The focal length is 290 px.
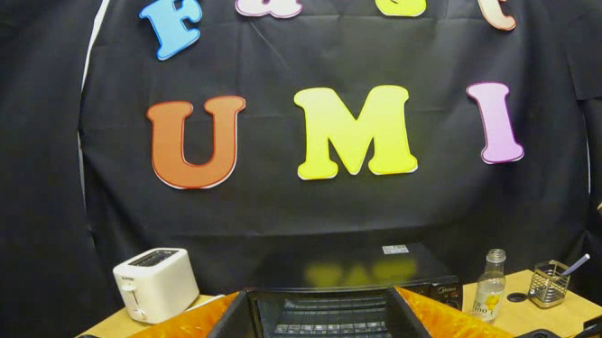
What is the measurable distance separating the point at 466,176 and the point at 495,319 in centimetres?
44.8

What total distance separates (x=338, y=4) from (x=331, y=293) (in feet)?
2.948

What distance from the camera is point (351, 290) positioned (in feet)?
1.121

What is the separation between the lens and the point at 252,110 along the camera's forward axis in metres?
0.778

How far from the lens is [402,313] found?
4.34 inches

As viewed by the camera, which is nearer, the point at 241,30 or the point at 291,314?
the point at 291,314

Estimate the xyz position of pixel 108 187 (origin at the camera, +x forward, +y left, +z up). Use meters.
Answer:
(0.761, 0.607, -0.066)

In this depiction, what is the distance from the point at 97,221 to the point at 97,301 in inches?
12.09

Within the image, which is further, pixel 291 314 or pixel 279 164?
pixel 279 164

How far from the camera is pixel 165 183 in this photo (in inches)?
30.28

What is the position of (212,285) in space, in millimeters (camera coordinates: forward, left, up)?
(744, 260, -379)

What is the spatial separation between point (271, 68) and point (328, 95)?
19.4 cm

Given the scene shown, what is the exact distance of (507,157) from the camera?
69.3cm

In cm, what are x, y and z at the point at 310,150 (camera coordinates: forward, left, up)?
(76.0, -2.4, 5.4)

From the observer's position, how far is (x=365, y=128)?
75.6 centimetres

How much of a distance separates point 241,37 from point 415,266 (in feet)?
2.703

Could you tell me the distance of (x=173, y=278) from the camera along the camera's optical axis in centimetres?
55.6

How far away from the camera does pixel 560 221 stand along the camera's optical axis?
666mm

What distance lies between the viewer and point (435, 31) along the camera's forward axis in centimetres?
74.7

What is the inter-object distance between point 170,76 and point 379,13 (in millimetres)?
688
